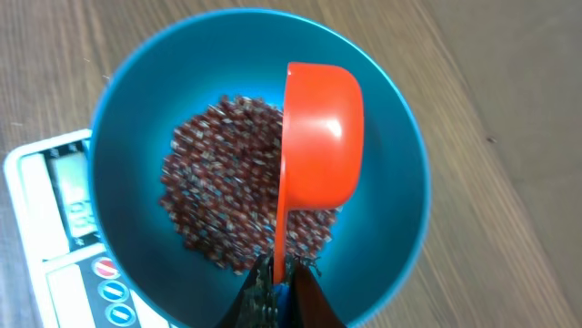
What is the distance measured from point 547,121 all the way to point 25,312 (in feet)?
1.49

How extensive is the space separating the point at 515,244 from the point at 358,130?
0.32 meters

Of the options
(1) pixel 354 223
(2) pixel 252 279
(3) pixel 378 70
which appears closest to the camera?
(2) pixel 252 279

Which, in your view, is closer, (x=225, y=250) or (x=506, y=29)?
(x=225, y=250)

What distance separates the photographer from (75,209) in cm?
18.2

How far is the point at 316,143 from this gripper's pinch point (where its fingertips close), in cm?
4.3

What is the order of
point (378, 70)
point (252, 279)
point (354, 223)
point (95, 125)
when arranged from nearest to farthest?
point (252, 279) → point (95, 125) → point (378, 70) → point (354, 223)

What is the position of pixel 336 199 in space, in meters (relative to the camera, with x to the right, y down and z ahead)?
(0.018, 0.014, 0.112)

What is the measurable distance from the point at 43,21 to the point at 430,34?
0.39 m

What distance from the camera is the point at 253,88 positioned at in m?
0.21

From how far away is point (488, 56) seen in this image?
0.33 m

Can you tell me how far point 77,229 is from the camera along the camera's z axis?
7.09 inches

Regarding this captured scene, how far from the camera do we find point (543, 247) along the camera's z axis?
324 millimetres

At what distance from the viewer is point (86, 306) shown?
6.77 inches

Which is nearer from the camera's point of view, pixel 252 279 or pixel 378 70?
pixel 252 279

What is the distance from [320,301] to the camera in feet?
0.21

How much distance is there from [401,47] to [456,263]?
0.24m

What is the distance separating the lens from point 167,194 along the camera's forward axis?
171 millimetres

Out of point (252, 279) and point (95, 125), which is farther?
point (95, 125)

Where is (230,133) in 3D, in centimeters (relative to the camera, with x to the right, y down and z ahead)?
(-3.8, -1.9, 19.2)

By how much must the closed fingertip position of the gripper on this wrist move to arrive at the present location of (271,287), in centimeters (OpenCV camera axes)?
(-0.4, -0.5, -2.5)

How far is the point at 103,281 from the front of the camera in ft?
0.58

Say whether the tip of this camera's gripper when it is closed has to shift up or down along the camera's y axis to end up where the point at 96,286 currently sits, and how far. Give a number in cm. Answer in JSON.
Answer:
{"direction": "down", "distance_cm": 3.9}

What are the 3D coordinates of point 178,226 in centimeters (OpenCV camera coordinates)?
(-6.3, 3.7, 16.9)

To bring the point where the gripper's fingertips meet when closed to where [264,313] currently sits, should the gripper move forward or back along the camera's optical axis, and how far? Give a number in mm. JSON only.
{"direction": "back", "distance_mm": 36}

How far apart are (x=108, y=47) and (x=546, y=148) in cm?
42.0

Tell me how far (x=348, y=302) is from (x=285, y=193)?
7.8 centimetres
